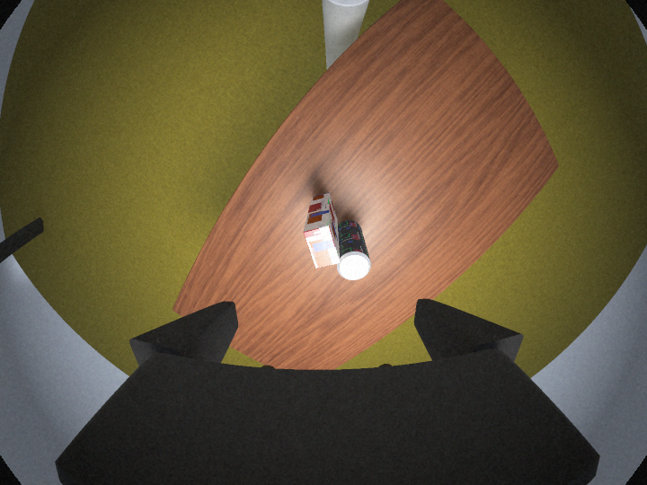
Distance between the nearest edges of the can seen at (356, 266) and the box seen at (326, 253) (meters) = 0.008
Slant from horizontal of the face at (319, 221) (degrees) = 90
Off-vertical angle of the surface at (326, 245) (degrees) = 90
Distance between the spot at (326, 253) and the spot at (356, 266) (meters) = 0.065
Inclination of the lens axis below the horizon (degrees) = 63
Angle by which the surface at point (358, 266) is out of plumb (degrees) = 90
